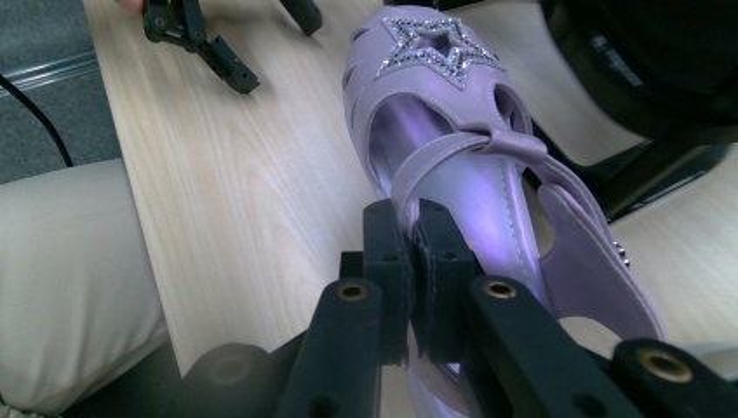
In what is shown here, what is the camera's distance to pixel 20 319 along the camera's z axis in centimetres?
28.0

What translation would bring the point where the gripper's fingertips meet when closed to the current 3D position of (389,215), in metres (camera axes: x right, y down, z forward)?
(-0.003, -0.005, -0.013)

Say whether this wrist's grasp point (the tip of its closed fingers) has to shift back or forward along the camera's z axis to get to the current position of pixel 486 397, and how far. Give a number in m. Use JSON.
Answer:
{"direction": "back", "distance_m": 0.046}

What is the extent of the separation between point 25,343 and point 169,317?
17.7 centimetres

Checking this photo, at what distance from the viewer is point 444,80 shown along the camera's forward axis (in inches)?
5.30

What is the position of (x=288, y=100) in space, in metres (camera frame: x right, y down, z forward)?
(-0.059, -0.080, 0.279)

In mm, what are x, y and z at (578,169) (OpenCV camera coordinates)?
(137, -25, 246)

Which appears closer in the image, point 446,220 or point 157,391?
point 446,220

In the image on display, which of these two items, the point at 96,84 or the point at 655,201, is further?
the point at 96,84

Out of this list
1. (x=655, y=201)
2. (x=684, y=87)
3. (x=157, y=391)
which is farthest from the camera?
(x=157, y=391)

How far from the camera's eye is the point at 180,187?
239 mm

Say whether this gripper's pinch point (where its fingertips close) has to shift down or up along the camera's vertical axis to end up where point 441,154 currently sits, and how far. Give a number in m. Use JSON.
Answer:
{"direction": "up", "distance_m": 0.021}

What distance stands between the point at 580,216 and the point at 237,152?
21.1 centimetres

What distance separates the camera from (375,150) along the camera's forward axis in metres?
0.154

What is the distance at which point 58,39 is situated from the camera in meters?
1.128

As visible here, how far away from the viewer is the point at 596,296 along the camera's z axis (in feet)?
0.398

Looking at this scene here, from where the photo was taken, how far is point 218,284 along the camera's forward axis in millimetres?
211

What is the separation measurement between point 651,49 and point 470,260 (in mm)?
148

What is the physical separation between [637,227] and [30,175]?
3.978ft

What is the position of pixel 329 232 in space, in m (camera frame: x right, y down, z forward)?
(-0.023, 0.015, 0.230)

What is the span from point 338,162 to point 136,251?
202mm

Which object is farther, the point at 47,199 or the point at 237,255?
the point at 47,199

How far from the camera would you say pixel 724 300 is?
224 mm

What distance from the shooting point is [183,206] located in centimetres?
23.3

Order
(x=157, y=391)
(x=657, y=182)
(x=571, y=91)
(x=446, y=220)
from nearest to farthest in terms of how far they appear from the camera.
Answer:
1. (x=446, y=220)
2. (x=657, y=182)
3. (x=571, y=91)
4. (x=157, y=391)

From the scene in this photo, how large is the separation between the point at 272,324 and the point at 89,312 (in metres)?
0.206

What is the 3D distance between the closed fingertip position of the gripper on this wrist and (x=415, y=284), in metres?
0.028
